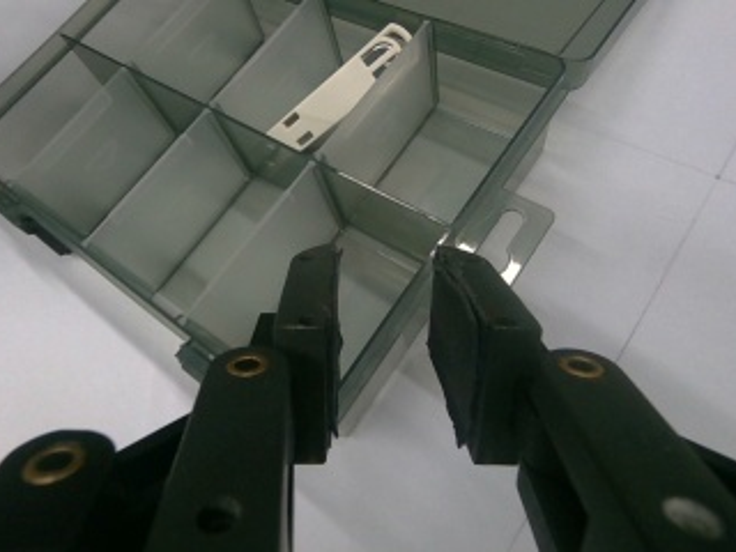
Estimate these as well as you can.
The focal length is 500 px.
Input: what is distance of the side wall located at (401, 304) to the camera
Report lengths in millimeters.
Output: That's 129 mm.
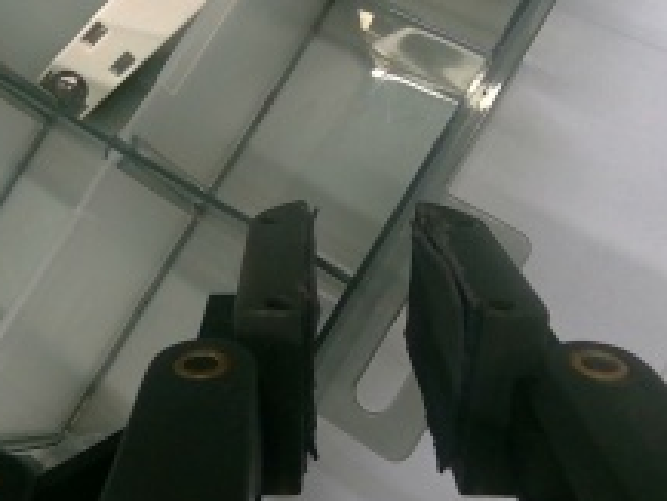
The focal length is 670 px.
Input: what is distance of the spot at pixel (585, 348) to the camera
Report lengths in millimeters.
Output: That's 75 mm.
